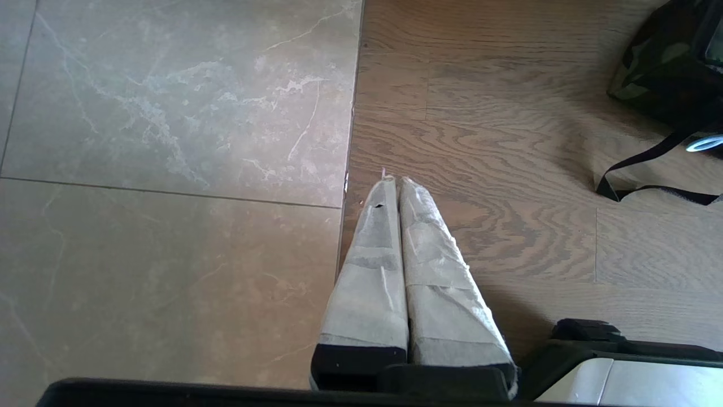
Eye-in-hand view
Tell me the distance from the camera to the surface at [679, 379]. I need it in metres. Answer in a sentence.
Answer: The surface at [679, 379] is at a depth of 0.356 meters.
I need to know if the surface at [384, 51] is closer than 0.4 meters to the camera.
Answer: no
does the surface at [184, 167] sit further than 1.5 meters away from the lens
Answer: no
